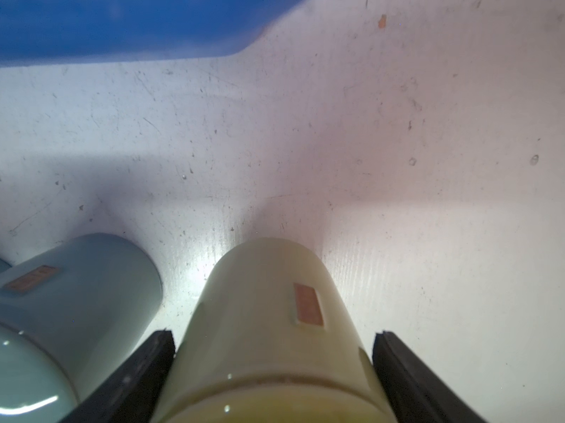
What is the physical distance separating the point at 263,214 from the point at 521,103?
171 mm

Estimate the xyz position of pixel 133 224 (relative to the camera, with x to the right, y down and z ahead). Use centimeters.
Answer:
(-10.4, 0.8, 16.3)

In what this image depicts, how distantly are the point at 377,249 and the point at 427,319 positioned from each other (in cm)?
7.2

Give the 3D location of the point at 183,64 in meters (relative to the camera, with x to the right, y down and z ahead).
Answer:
(-0.058, -0.080, 0.137)

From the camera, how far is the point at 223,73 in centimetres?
13.9

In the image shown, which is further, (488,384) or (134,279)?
(488,384)

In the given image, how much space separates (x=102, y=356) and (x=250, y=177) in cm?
11.7

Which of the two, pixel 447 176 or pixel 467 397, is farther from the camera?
pixel 467 397

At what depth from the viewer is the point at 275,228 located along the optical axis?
0.543 feet

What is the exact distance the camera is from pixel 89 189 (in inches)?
6.14

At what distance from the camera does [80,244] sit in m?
0.143

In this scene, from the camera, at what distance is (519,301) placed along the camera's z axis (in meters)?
0.183

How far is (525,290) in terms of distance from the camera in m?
0.181

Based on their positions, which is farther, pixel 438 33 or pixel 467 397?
pixel 467 397

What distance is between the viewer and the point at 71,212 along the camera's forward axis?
0.525 feet

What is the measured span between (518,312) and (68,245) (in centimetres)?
32.0

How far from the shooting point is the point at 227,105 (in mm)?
144
